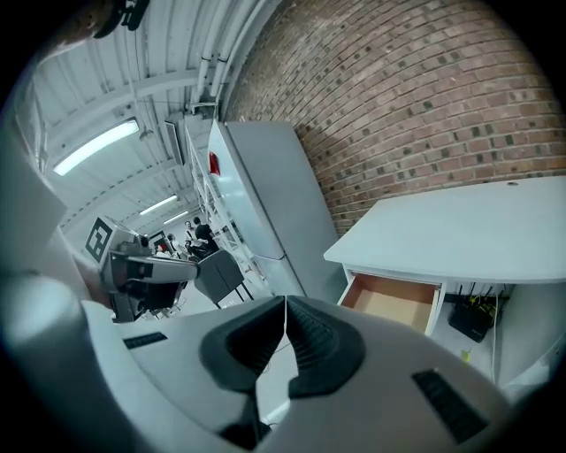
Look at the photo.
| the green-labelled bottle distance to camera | Green-labelled bottle not visible |
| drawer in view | Yes |
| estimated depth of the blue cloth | Not in this picture |
